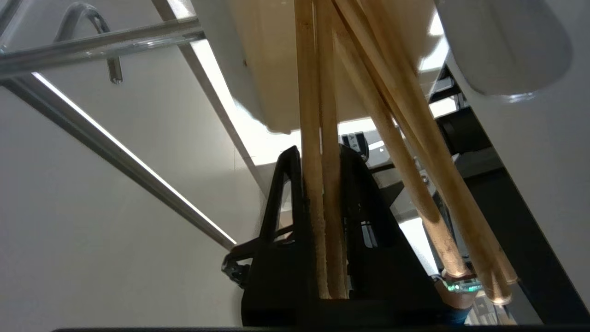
depth to the point at column 481, row 149: 32.3 centimetres
range to the point at column 487, row 171: 30.1 centimetres
the point at column 540, row 255 distance to camera: 26.8 centimetres
range to the point at column 65, row 20: 34.8 centimetres
